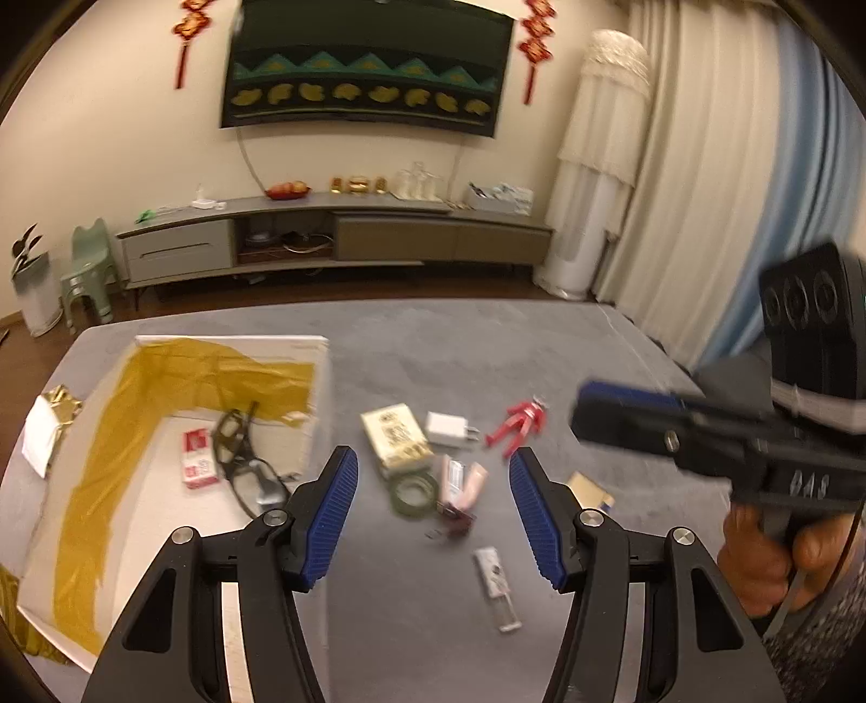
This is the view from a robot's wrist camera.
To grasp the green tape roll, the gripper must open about 4.6 cm.
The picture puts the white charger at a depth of 36.0 cm.
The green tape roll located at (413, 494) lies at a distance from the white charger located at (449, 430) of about 8.4 cm.
